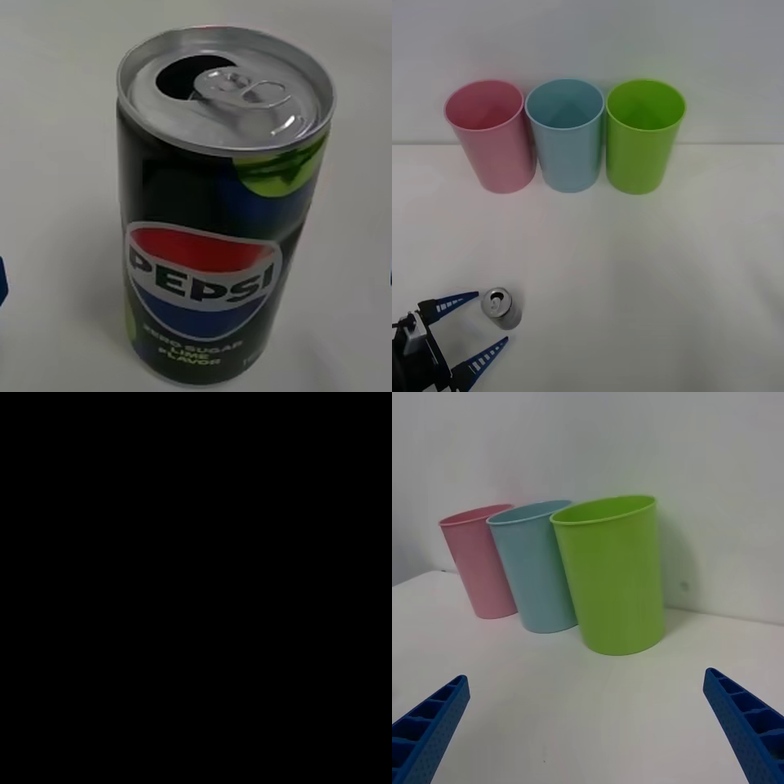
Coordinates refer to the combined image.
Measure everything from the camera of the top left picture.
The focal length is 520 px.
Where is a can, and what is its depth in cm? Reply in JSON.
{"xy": [222, 204], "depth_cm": 11.6}
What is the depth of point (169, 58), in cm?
13.4
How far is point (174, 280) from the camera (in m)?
0.137
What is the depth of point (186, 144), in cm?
10.9
